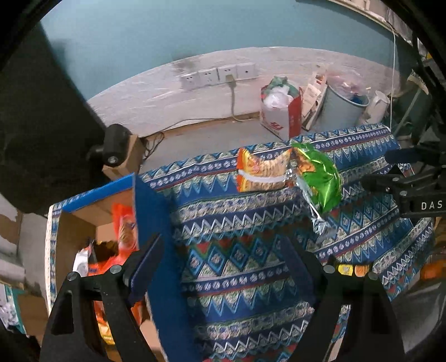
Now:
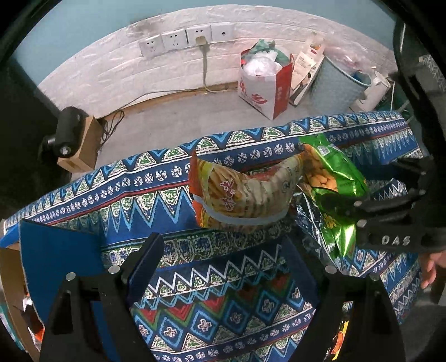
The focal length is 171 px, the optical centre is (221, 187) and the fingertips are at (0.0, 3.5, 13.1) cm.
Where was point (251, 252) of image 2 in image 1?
[268, 209]
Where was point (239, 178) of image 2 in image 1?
[260, 159]
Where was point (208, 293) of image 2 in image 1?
[242, 232]
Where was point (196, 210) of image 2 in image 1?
[238, 182]
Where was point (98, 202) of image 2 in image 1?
[172, 181]
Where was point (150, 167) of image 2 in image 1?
[212, 161]
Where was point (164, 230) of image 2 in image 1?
[218, 194]
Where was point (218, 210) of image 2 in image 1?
[251, 173]
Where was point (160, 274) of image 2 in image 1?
[215, 218]
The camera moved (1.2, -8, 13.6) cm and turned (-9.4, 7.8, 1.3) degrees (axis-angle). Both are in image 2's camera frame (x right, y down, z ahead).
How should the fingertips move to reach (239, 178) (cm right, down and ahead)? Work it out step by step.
Match in image 1: (260, 159)
Lens distortion: small
Without the rotation = (260, 159) rotated by (9.4, -7.8, -1.3) degrees = (236, 129)
Parallax in y = 129 - 178 = -49 px
Pixels from centre = 129 - 187 = -58 px
Depth = (focal length * move down - pixels from centre * move ahead) / parallax = (171 * (-8) - (-58) * 13.6) / (-49) = (-1368 - (-788.8)) / (-49) = -579.2 / (-49) = 11.8 cm
Right of the camera = (x - centre x) * depth / focal length = (239 - 221) * 11.8 / 171 = 1.2 cm
Down from the camera = (y - centre y) * depth / focal length = (178 - 187) * 11.8 / 171 = -0.6 cm
From the fingertips = (right, down, depth) - fingertips = (1.2, -0.6, 11.8) - (0.0, 3.5, 13.1) = (1.2, -4.1, -1.3) cm
Between the fingers? no
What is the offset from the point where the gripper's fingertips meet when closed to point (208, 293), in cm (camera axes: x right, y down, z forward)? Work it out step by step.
Match in image 1: (242, 232)
Lens distortion: too large to triangulate
Depth ~ 14.7 cm
Right of the camera ~ -1.3 cm
Down from the camera ~ 10.6 cm
From the fingertips = (right, down, depth) - fingertips = (-1.3, 10.6, 14.7) - (0.0, 3.5, 13.1) = (-1.3, 7.1, 1.6) cm
Between the fingers? no
